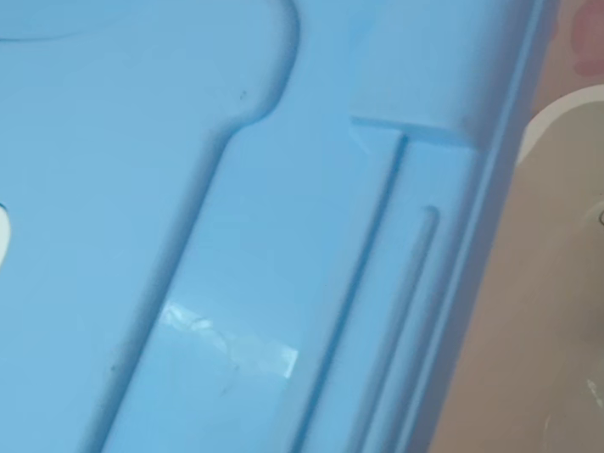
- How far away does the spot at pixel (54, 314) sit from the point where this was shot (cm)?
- 12.5 centimeters
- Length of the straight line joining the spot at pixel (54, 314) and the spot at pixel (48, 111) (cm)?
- 5.4 centimeters
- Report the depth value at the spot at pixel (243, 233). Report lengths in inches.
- 4.4 inches
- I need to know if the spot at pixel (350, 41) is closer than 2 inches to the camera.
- No
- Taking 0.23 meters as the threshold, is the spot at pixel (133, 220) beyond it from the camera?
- No
